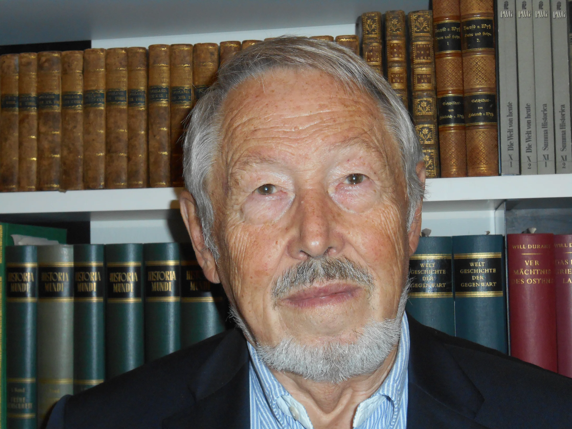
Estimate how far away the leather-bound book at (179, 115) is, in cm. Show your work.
Endpoints: (181, 43), (180, 186)
True span ≈ 16.4 cm
Apparent span = sqrt((181 - 180)^2 + (186 - 43)^2) = 143 px
Focal length ≈ 920 px
Depth = focal length * true span / apparent span = 920 * 16.4 / 143 = 105.5 cm
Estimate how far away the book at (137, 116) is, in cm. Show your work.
Endpoints: (136, 46), (136, 187)
True span ≈ 16.3 cm
Apparent span = 187 - 46 = 141 px
Depth = focal length * true span / apparent span = 920 * 16.3 / 141 = 106.4 cm
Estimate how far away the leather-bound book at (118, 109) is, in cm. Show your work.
Endpoints: (117, 47), (116, 188)
True span ≈ 16.4 cm
Apparent span = sqrt((117 - 116)^2 + (188 - 47)^2) = 141 px
Depth = focal length * true span / apparent span = 920 * 16.4 / 141 = 107.0 cm
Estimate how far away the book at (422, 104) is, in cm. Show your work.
Endpoints: (420, 10), (428, 177)
True span ≈ 18.6 cm
Apparent span = sqrt((428 - 420)^2 + (177 - 10)^2) = 167 px
Depth = focal length * true span / apparent span = 920 * 18.6 / 167 = 102.5 cm
